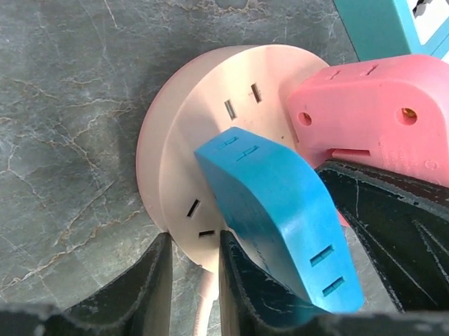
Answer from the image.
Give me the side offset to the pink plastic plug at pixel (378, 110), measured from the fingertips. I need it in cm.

right: 5.7

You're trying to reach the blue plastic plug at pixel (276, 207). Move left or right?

right

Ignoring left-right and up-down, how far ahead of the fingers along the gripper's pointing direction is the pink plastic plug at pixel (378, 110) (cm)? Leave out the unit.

0.8

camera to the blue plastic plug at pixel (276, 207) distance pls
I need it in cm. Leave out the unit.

9.1

